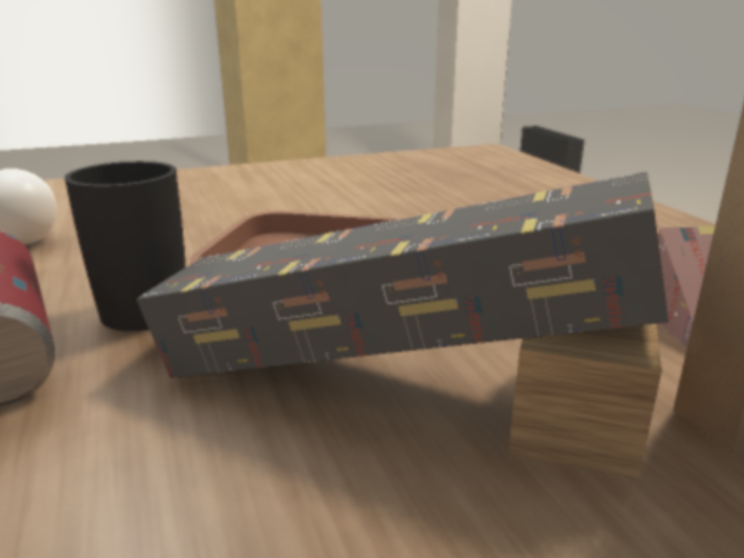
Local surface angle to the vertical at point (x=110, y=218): 1°
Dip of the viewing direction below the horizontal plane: 22°
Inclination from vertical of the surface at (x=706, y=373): 0°
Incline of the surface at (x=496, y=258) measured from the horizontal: 90°
